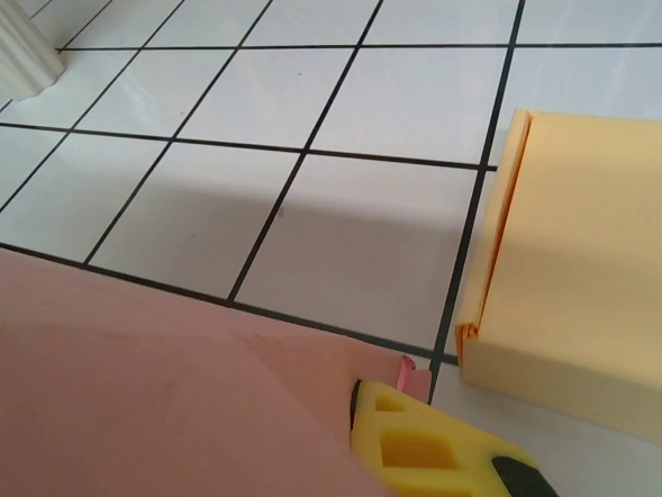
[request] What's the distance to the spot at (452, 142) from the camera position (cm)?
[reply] 23
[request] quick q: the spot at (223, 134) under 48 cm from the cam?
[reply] yes
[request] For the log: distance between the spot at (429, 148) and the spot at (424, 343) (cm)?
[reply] 11
